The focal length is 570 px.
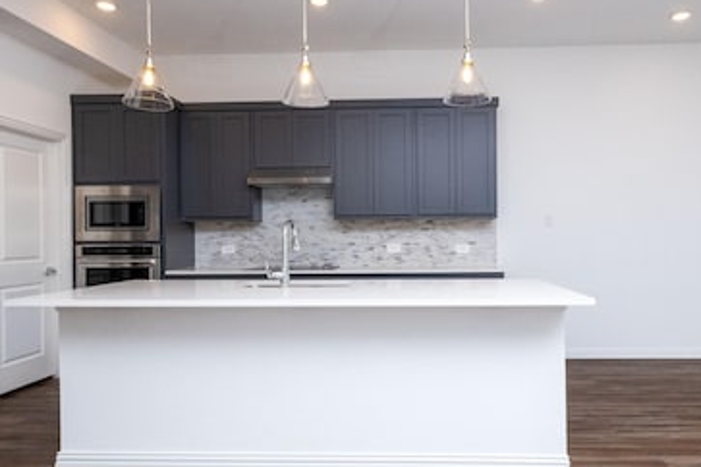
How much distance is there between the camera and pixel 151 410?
294 centimetres

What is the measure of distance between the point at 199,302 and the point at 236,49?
11.7ft

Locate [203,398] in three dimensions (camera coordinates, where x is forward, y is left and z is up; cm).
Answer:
(291, 72, -83)

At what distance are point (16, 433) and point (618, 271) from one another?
15.7 feet

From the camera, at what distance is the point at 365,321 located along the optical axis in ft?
9.19

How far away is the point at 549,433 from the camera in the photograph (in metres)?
2.65

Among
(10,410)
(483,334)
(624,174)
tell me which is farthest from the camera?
(624,174)

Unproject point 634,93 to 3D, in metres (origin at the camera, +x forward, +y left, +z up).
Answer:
(5.07, -2.64, 1.30)

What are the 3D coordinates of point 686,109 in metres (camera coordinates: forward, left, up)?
(4.99, -3.11, 1.15)

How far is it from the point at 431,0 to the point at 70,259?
11.8 feet

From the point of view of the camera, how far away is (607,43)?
5.05 metres

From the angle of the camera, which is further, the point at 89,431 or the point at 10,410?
the point at 10,410

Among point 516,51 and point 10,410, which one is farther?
point 516,51

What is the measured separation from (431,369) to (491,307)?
44cm

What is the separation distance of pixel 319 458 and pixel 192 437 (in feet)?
2.14

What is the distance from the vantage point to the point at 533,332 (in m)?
2.65

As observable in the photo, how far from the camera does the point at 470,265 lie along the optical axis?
517 centimetres

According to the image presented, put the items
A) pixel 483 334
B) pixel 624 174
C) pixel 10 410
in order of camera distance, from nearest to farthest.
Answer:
pixel 483 334, pixel 10 410, pixel 624 174

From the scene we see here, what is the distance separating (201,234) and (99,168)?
1047 mm

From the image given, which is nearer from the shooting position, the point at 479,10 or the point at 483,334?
the point at 483,334

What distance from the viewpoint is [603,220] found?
5.09m

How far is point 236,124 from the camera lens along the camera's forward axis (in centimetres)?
521

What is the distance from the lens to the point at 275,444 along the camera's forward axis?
286 centimetres
